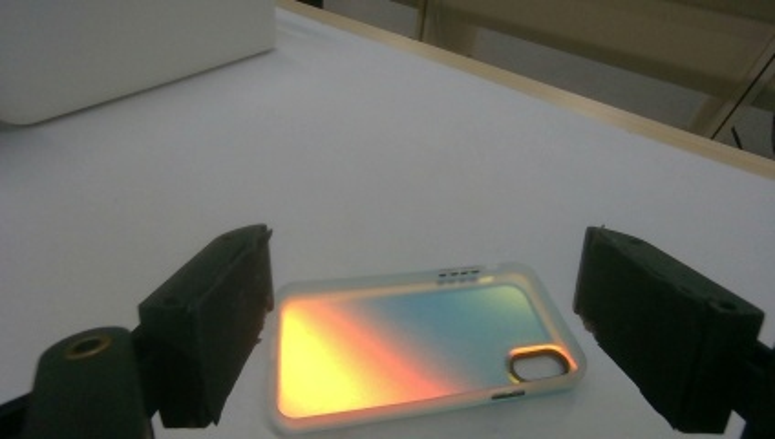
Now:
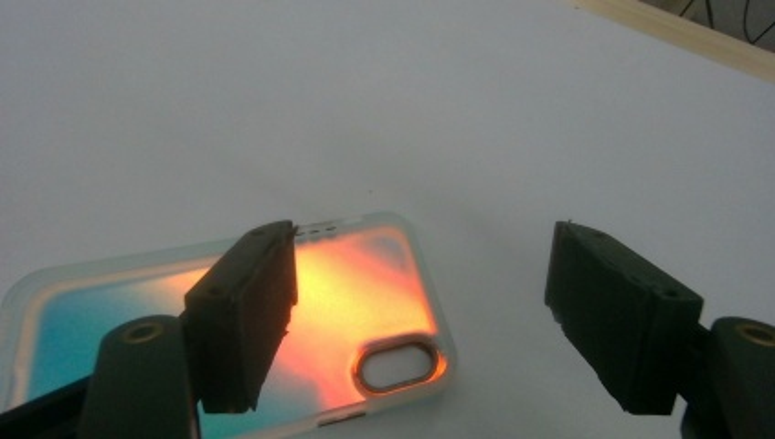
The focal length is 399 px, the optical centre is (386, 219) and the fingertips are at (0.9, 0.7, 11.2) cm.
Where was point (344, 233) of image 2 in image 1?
[483, 276]
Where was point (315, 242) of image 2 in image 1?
[463, 281]
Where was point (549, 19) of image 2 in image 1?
[607, 138]
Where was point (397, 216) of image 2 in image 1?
[524, 265]
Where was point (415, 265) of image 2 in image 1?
[540, 299]
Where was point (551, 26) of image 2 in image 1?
[609, 143]
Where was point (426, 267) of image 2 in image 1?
[551, 300]
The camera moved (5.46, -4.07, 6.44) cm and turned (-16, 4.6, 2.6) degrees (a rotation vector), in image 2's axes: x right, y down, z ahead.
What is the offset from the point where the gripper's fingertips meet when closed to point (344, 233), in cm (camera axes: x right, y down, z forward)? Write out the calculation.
In image 1: (483, 276)
Lens distortion: small
Without the rotation = (483, 276) rotated by (16, -4.6, -2.6) degrees = (449, 160)
Disparity in x = 449 - 344 = 105 px
Pixels from centre = 449 - 386 = 63 px
Depth = (focal length × move right - pixels from centre × move ahead) / disparity = (399 × 5.46 - 63 × 6.44) / 105 = (2178.54 - 405.72) / 105 = 1772.82 / 105 = 16.9 cm
Right of the camera = (x - centre x) × depth / focal length = (344 - 386) × 16.9 / 399 = -1.8 cm
Down from the camera = (y - centre y) × depth / focal length = (233 - 219) × 16.9 / 399 = 0.6 cm
From the fingertips = (right, down, depth) - fingertips = (-1.8, 0.6, 16.9) - (0.9, 0.7, 11.2) = (-2.7, -0.1, 5.7) cm
If I closed now, would that point be between the fingertips? no
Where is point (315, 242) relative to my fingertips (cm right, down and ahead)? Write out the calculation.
In image 1: (463, 281)
Lens distortion: small
Without the rotation = (463, 281) rotated by (16, -4.6, -2.6) degrees = (430, 166)
Disparity in x = 430 - 315 = 115 px
Pixels from centre = 430 - 386 = 44 px
Depth = (focal length × move right - pixels from centre × move ahead) / disparity = (399 × 5.46 - 44 × 6.44) / 115 = (2178.54 - 283.36) / 115 = 1895.18 / 115 = 16.5 cm
Right of the camera = (x - centre x) × depth / focal length = (315 - 386) × 16.5 / 399 = -2.9 cm
Down from the camera = (y - centre y) × depth / focal length = (242 - 219) × 16.5 / 399 = 1.0 cm
From the fingertips = (right, down, depth) - fingertips = (-2.9, 1.0, 16.5) - (0.9, 0.7, 11.2) = (-3.8, 0.3, 5.3) cm
If I closed now, would that point be between the fingertips? no
